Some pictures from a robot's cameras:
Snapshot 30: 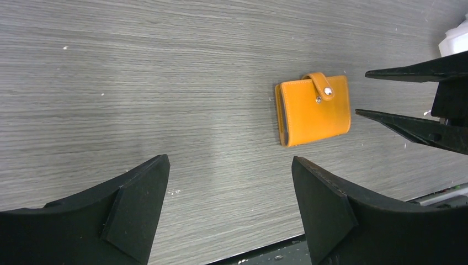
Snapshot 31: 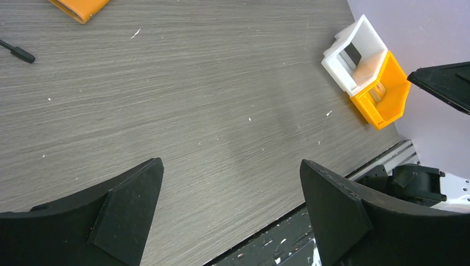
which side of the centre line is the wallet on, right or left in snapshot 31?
left
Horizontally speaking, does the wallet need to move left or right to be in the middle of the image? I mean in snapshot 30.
left
